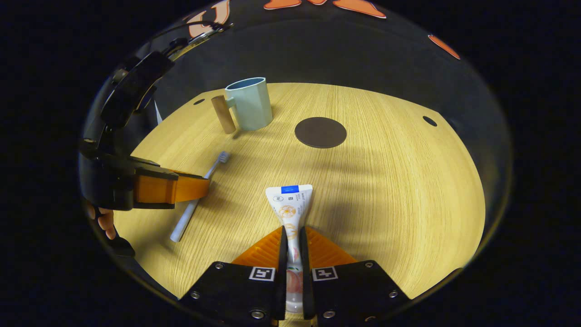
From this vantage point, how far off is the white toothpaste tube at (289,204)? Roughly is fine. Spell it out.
Fifteen centimetres.
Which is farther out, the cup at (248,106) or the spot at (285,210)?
The cup at (248,106).
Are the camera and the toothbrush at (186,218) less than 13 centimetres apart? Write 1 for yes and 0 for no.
0
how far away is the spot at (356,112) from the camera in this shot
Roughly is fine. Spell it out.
Twenty-nine centimetres.
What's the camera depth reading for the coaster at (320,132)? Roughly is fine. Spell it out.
Twenty-five centimetres.
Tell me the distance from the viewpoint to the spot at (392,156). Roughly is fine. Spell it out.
Twenty centimetres.
